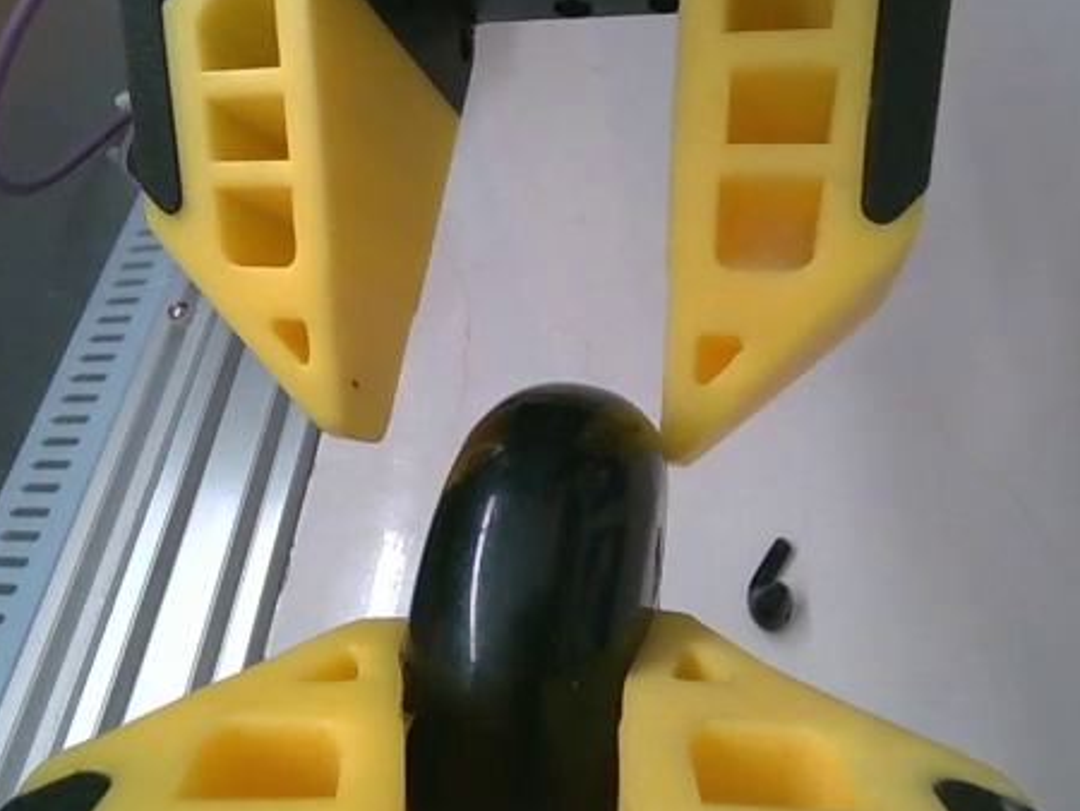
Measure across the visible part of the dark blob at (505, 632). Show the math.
Physical span ≈ 1.9 cm
Edge pixels: (411, 616), (633, 655)
Apparent span = √((633 − 411)² + (655 − 616)²) = 225 px
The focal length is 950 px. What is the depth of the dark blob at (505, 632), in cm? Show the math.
Depth = focal length × physical span / apparent span = 950 × 1.9 / 225 = 8.0 cm
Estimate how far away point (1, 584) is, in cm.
36.0
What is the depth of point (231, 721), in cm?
7.0
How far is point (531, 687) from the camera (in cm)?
7.3
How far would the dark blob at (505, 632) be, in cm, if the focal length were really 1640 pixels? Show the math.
Depth = focal length × physical span / apparent span = 1640 × 1.9 / 225 = 13.8 cm
